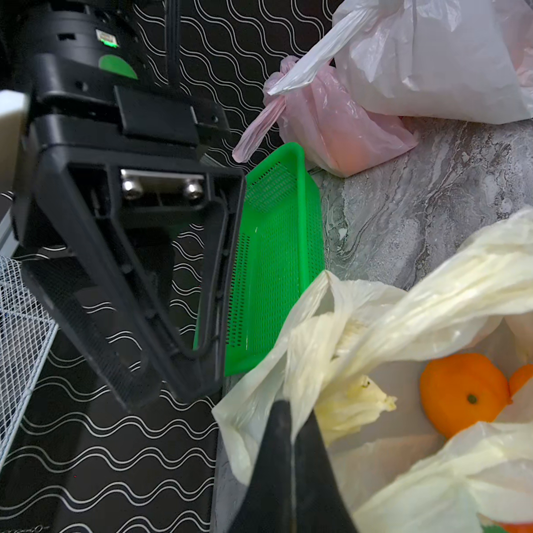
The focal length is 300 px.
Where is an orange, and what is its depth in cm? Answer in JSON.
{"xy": [465, 395], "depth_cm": 23.5}
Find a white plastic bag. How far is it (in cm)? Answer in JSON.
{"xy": [462, 60], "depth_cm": 31.1}
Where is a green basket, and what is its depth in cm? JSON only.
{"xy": [278, 265], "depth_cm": 59.6}
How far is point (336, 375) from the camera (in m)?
0.106
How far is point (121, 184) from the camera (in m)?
0.090
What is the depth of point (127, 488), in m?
0.451
